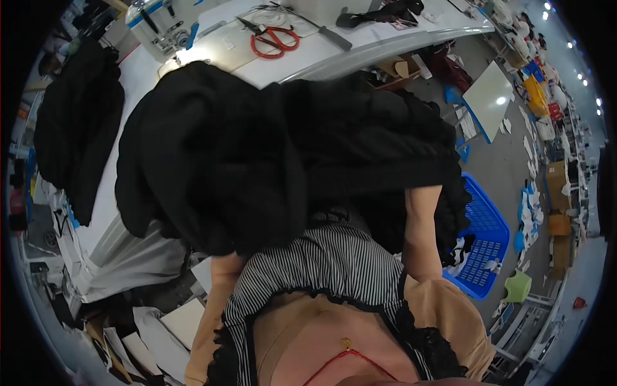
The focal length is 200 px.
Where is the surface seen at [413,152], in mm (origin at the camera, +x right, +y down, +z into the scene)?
(125, -47, 214)

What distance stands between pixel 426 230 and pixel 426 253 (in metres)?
0.044

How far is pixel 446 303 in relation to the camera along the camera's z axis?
154mm

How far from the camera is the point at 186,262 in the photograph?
3.222 feet

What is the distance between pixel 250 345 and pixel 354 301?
11.6 cm

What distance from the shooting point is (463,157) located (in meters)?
1.209

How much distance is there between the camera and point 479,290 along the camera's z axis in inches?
30.15

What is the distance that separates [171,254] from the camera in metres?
0.798

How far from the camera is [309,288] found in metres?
0.187

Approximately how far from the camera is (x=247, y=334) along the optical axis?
15.6 cm

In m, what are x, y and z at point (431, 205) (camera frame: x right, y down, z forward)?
(0.179, 0.020, 0.253)

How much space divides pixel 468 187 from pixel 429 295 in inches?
38.15

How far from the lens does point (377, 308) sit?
0.166 meters

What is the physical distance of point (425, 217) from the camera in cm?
26.0

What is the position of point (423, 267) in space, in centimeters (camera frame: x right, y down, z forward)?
(19.4, 13.1, 28.2)
